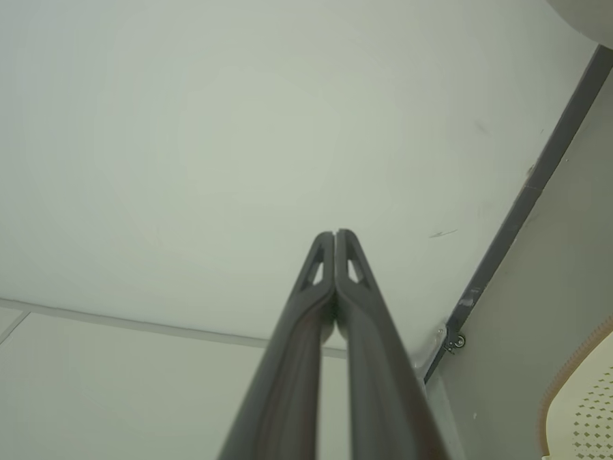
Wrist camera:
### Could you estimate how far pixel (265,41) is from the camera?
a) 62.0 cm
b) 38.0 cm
a

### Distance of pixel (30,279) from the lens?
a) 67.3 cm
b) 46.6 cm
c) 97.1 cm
c

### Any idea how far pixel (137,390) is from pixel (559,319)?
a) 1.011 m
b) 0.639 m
a

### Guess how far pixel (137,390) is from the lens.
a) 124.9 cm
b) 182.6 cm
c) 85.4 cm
c

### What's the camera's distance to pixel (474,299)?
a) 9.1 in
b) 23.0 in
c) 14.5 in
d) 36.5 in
d

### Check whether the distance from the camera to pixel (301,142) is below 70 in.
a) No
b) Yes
b

